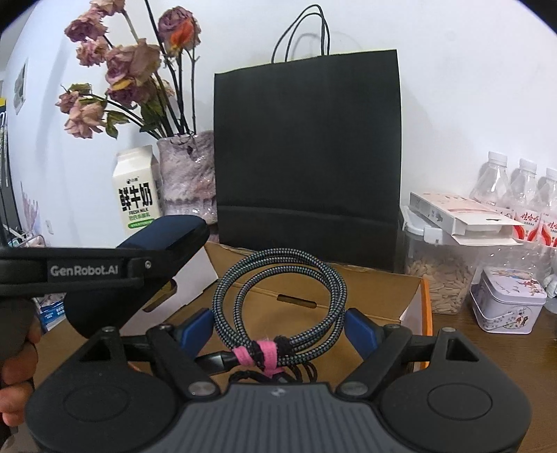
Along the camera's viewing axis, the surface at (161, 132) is 35.4 cm out.
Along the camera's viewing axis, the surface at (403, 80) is 29.0 cm out.
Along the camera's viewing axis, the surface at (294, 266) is 16.7 cm out.
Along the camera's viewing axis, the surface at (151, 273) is 13.7 cm out.
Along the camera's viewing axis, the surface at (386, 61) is 20.0 cm out.
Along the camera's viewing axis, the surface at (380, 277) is 28.8 cm out.
